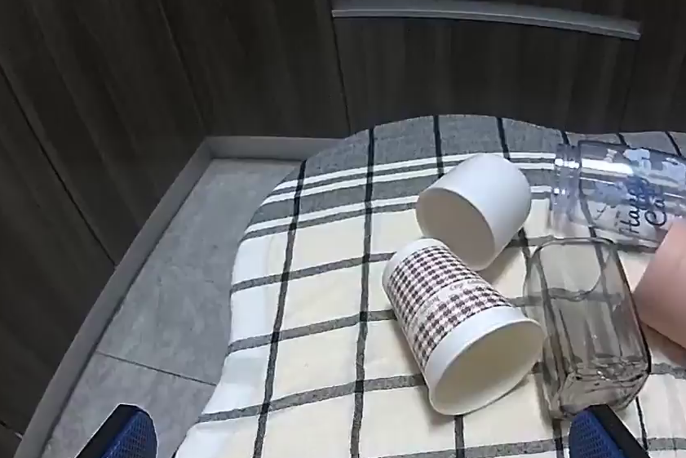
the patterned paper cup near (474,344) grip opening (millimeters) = 60
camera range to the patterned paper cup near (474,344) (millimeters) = 246
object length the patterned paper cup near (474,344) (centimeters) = 11
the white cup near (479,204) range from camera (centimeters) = 32
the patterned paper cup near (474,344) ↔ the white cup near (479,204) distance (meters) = 0.11
